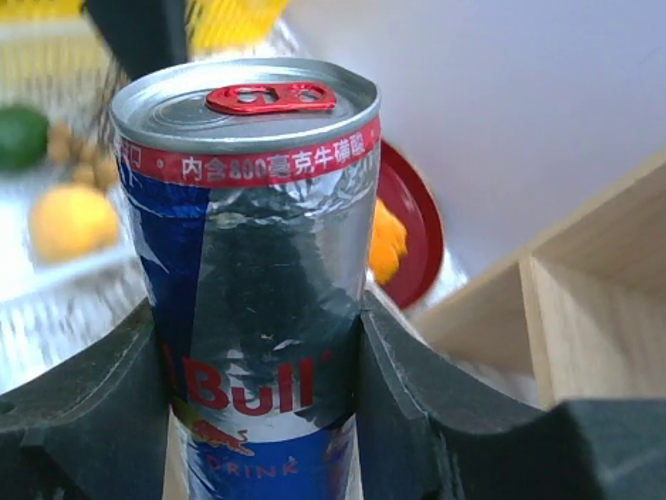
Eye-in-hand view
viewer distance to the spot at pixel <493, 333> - 62.0 centimeters
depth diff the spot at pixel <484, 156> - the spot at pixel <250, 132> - 59.3 centimeters
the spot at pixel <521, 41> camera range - 60.1 centimeters
